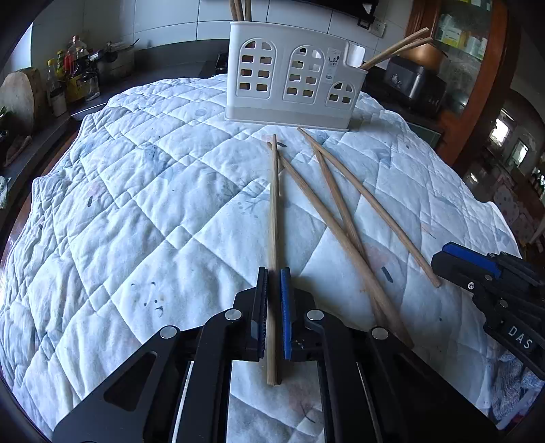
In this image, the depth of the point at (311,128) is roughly 0.280 meters.
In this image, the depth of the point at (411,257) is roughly 0.157 meters.
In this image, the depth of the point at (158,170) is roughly 0.181 meters.
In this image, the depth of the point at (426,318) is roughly 0.119 meters.
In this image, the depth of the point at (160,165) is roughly 0.186 meters.
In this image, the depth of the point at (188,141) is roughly 0.218 meters.
